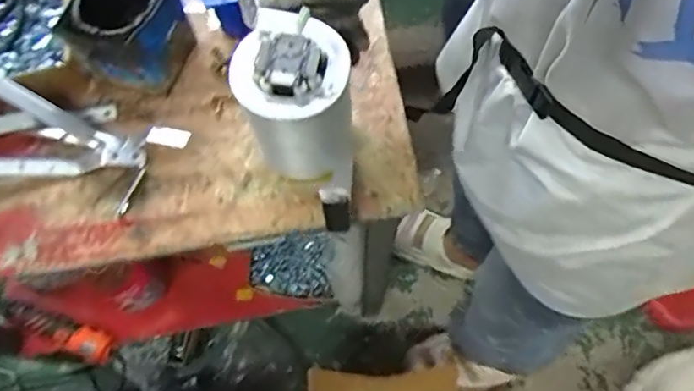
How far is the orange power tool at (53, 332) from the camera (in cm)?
99.9
